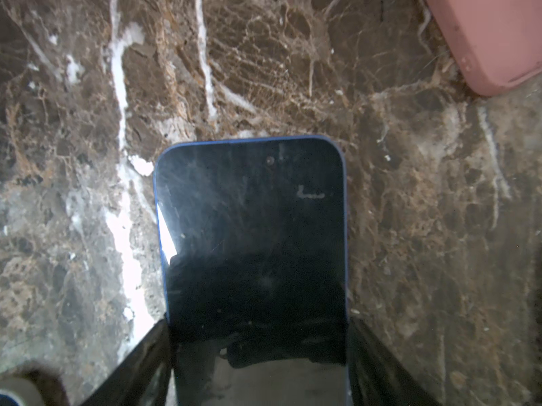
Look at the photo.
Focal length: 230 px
Is the blue-edged phone at pixel <252, 228> less than 4 cm away from where the picture was taken? Yes or no? (Use 'skip' if it's out of view.) No.
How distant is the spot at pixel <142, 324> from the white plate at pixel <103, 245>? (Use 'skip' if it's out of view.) skip
Depth to the spot at pixel <34, 292>, please. 9.8 cm.
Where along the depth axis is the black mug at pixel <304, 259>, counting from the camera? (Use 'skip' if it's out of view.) skip
Along the viewing direction, how far away is the spot at pixel <57, 281>? 10.0 cm.
